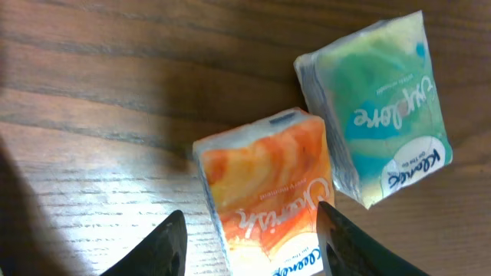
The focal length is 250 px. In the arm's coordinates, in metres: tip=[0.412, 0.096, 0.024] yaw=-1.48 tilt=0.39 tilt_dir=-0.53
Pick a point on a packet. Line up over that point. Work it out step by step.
Packet: at (365, 77)
Going straight down, the gripper lands at: (242, 228)
Offset right in the image ≈ 0.049 m
Offset up in the image ≈ 0.058 m
Image right, in the arm's axes = (cos(yaw), sin(yaw)) = (cos(-1.48), sin(-1.48)) = (0.091, -0.996)
Image up, in the arm's axes = (-sin(yaw), cos(yaw)) = (0.996, 0.091)
Move = offset right × image right + offset up × image up = 0.049 × (0.091, -0.996) + 0.058 × (0.996, 0.091) = (0.062, -0.044) m
Goal = tip + move = (0.412, 0.096) + (0.062, -0.044) = (0.474, 0.052) m
Length of the move = √(0.062² + (-0.044)²) = 0.076 m
Already lined up (within 0.02 m)? 0.076 ≥ 0.02, so no
